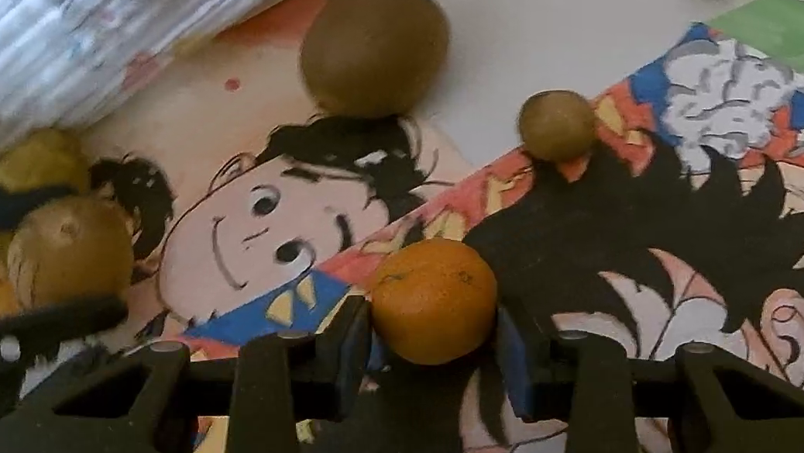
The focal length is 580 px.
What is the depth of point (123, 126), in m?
0.259
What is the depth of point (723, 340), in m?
0.152
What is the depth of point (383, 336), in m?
0.139
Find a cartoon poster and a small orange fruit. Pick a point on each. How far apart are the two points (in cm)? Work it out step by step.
Cartoon poster: pixel (742, 210), depth ~ 17.8 cm
Small orange fruit: pixel (432, 294), depth ~ 13.4 cm
Offset in the image plane ~ 10.7 cm
Depth offset = 17.8 - 13.4 = 4.4 cm
Distance = sqrt(offset in the image plane**2 + depth offset**2) = sqrt(10.7**2 + 4.4**2) = 11.6 cm
